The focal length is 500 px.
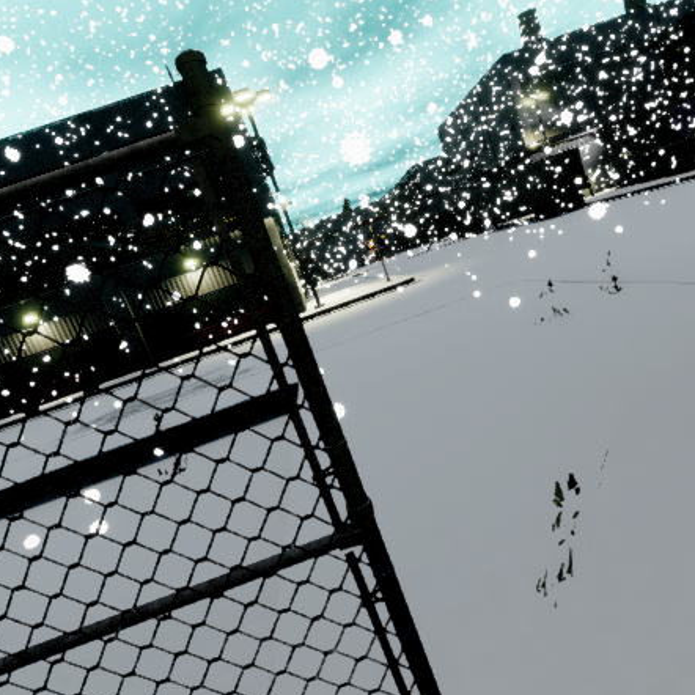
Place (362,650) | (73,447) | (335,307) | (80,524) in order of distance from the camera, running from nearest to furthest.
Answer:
(362,650) < (80,524) < (73,447) < (335,307)

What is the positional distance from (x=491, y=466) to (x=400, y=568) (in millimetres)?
1048

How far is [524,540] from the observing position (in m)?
2.44

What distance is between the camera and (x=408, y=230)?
7382 mm

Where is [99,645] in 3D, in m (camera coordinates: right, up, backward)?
(-1.83, -2.22, -3.75)

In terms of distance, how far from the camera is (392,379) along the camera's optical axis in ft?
21.0

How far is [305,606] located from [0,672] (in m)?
1.54

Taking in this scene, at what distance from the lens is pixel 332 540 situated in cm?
128

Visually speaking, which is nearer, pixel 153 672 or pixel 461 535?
pixel 461 535

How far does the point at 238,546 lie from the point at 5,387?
86.2ft

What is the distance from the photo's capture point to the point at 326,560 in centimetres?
292

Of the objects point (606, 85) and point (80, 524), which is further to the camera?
point (606, 85)

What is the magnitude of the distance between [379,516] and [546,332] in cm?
381

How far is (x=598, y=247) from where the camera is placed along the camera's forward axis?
13569 mm

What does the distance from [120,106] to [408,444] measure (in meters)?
34.3

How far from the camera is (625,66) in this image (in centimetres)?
4892

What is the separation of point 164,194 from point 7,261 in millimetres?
9471

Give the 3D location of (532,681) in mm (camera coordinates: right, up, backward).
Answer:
(655, -1182, -1711)

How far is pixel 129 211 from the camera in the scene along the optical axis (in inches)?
1262

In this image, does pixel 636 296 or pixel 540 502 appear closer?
pixel 540 502

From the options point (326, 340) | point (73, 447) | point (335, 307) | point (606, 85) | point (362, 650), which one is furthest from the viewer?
point (606, 85)

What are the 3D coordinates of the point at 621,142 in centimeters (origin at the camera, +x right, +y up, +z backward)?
(2758, 2048, -4990)

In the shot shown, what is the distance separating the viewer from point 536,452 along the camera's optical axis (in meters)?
3.25
